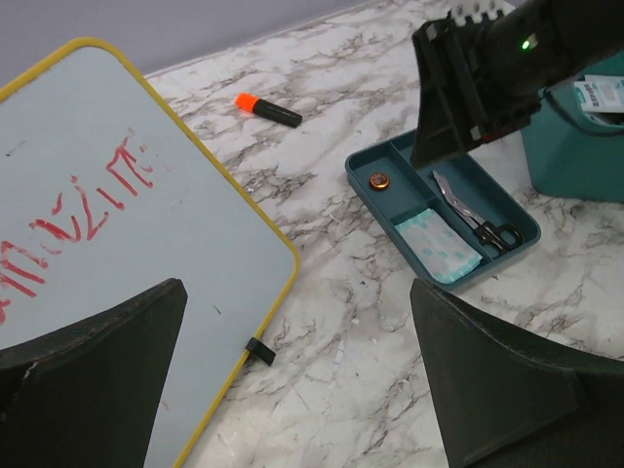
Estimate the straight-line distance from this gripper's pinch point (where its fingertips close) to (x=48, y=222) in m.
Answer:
0.210

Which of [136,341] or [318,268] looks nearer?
[136,341]

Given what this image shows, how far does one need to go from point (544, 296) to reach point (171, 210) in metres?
0.402

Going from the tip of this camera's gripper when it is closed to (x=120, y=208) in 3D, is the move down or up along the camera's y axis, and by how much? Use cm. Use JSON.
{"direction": "up", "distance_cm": 4.2}

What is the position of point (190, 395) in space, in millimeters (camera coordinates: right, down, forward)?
(-108, 136, 329)

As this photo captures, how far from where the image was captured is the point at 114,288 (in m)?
0.288

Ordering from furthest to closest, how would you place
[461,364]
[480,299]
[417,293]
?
[480,299] → [417,293] → [461,364]

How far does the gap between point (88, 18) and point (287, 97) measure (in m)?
0.305

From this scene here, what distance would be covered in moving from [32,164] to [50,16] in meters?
0.412

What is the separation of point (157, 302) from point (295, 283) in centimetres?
31.6

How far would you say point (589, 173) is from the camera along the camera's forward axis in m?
0.449

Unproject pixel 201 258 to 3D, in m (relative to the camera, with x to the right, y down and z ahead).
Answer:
(-0.101, 0.018, 0.338)

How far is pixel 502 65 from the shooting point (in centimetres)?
25.7

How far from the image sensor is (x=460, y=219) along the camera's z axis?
48.1 centimetres

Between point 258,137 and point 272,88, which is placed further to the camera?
point 272,88

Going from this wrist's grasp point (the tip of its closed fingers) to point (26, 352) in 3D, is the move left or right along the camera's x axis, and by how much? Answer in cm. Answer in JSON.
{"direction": "left", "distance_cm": 5.4}

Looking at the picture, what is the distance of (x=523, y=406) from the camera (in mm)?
70

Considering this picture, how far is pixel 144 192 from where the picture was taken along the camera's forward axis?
30.4 cm

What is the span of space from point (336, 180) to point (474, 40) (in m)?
0.265

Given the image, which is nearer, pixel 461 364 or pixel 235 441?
pixel 461 364

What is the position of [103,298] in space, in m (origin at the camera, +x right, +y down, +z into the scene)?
(-0.157, 0.045, 0.282)

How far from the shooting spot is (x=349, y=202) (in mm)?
496

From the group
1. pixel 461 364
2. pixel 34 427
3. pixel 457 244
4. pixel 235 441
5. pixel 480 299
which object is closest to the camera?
pixel 34 427

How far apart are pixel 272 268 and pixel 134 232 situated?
14.1 cm

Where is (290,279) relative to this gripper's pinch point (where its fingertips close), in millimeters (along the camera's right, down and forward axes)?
(-20, 24, 259)

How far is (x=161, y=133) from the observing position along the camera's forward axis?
313 mm

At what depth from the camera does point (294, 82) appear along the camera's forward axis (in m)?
0.625
